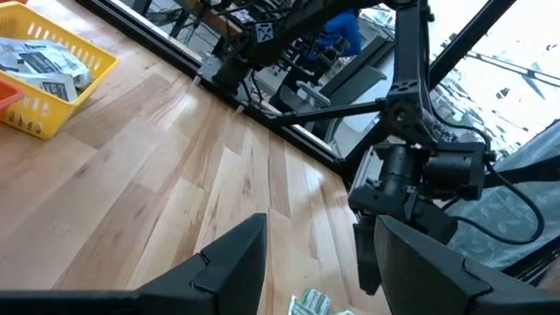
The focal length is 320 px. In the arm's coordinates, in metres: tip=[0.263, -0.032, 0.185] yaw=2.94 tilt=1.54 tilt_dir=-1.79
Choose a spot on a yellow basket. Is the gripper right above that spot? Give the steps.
Yellow basket: at (41, 112)
Going straight down, the gripper lands: below the picture
Offset right in the picture ≈ -0.200 m
Offset up in the picture ≈ 0.194 m
Picture right, in the arm's axes = (cos(yaw), sin(yaw)) = (cos(2.94), sin(2.94)) = (-0.980, 0.200)
Picture up, in the arm's axes = (-sin(yaw), cos(yaw)) = (-0.200, -0.980)
Move = offset right × picture right + offset up × picture up = -0.200 × (-0.980, 0.200) + 0.194 × (-0.200, -0.980) = (0.157, -0.230) m
Target = tip + move = (0.263, -0.032) + (0.157, -0.230) = (0.420, -0.262) m
Distance to move = √(0.157² + (-0.230)²) = 0.278 m
Lined up (within 0.02 m)? 0.278 ≥ 0.02, so no
